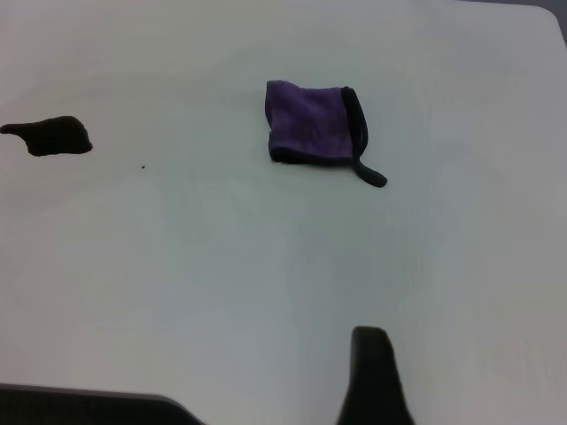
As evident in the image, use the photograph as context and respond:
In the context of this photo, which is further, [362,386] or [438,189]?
[438,189]

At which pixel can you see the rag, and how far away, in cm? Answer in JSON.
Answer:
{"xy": [309, 122], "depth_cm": 61.4}

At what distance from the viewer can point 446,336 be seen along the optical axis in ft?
1.614

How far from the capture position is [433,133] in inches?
24.52

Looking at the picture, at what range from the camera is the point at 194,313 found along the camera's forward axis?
1.635 feet

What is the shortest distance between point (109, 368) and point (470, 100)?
498 mm

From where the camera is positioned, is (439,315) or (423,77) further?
(423,77)

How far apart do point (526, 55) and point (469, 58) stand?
0.074 m

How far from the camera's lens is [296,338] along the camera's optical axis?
0.488 m

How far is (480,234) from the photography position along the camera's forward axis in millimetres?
551

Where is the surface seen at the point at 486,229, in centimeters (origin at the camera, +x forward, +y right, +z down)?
(55.4, 21.3, 1.3)

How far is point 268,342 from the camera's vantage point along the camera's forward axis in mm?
486

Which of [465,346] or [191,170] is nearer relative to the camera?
[465,346]

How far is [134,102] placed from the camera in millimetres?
639

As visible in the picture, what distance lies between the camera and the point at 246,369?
47.2cm

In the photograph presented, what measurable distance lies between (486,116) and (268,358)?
38.6cm

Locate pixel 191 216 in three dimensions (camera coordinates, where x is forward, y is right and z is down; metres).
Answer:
(0.556, -0.090, -0.001)

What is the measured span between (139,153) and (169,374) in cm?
25.1
